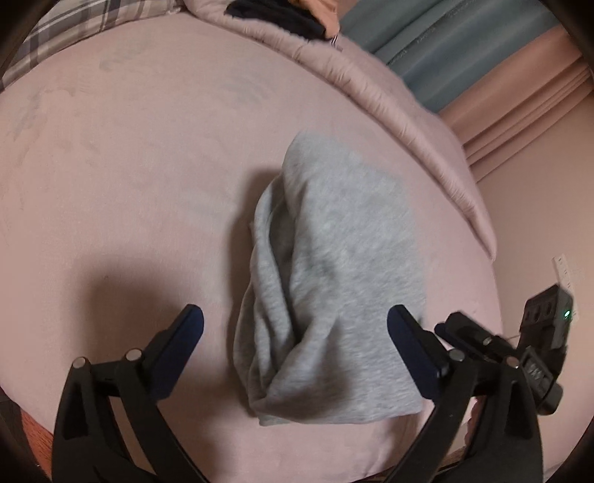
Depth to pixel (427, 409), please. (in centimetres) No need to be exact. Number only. 22
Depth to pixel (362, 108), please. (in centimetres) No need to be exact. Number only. 53
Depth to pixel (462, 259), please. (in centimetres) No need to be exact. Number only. 52
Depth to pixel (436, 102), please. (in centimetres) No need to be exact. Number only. 103
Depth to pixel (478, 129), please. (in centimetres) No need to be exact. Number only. 103
